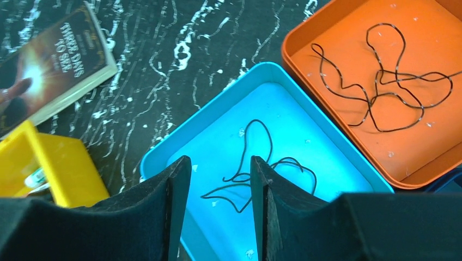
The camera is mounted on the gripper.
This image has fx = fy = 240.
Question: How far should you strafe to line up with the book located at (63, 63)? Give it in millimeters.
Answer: left: 248 millimeters

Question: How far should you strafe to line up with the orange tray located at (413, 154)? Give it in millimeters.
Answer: right: 198 millimeters

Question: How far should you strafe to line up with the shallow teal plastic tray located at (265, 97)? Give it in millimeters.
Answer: right: 51 millimeters

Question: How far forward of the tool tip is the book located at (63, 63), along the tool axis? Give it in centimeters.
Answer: approximately 23.4 centimeters

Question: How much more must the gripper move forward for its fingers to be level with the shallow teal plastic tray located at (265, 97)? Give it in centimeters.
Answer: approximately 13.6 centimeters

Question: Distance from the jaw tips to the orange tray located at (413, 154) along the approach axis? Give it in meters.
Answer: approximately 0.054 meters

